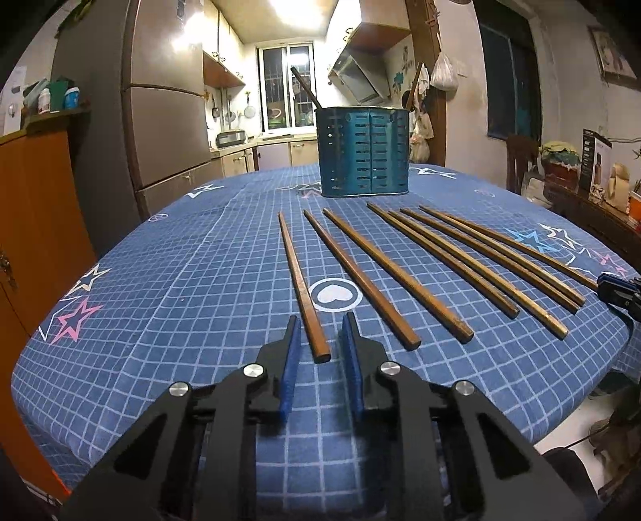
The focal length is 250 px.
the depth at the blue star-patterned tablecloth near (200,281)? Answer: 183 millimeters
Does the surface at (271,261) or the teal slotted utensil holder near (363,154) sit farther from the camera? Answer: The teal slotted utensil holder near (363,154)
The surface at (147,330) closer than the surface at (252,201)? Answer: Yes
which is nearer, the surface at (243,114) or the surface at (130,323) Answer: The surface at (130,323)
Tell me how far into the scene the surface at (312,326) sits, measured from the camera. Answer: 129 millimeters
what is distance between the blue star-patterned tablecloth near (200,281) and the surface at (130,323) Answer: 69 millimeters
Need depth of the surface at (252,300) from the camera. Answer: 159 millimeters
